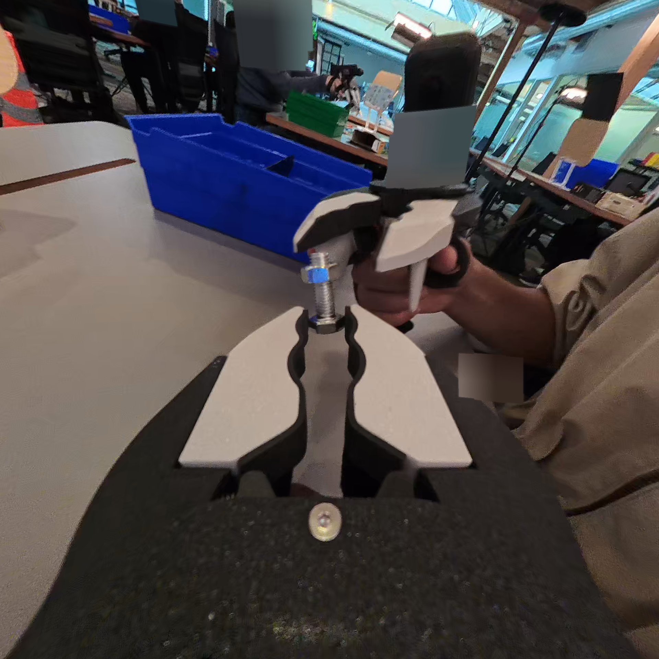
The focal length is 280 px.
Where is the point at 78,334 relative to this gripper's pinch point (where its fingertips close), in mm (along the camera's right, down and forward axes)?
(-192, 14, 70)

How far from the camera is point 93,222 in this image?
1.053 ft

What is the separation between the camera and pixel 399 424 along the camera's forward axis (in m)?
0.07

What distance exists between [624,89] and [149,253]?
457.7cm

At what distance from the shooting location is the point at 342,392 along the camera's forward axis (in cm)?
24.4

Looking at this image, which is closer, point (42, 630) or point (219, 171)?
point (42, 630)

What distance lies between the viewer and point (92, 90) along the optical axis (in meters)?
2.03

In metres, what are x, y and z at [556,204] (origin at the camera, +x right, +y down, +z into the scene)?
(1.525, -0.840, 1.857)

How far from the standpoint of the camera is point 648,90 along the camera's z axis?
3.66 meters

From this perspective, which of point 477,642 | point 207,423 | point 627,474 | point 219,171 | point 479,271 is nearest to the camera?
point 477,642

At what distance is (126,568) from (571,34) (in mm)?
7633

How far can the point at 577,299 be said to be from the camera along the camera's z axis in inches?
12.74

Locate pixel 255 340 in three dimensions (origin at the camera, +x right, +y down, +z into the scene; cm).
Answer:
(-2.7, 0.4, 10.1)

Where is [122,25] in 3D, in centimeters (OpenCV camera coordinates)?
(-176.5, -258.5, 235.2)

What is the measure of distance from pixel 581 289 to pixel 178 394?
0.42 m

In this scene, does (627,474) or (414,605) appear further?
(627,474)

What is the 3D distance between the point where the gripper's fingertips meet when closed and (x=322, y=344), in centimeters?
14.0

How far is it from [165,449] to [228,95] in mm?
2388

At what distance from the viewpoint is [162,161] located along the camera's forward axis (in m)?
0.33

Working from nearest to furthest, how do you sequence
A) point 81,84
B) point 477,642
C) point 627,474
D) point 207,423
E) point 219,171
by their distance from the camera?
point 477,642 → point 207,423 → point 627,474 → point 219,171 → point 81,84

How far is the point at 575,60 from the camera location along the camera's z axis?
4.39 meters

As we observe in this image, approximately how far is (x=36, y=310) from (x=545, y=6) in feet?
13.16

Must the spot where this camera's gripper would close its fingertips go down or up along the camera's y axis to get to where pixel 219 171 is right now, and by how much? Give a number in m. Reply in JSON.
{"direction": "up", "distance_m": 0.175}

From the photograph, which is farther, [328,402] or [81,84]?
[81,84]

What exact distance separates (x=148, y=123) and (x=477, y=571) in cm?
48.1

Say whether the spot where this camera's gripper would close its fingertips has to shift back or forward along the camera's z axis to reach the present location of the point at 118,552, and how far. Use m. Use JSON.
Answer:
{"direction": "back", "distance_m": 0.095}

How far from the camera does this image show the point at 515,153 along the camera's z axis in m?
4.58
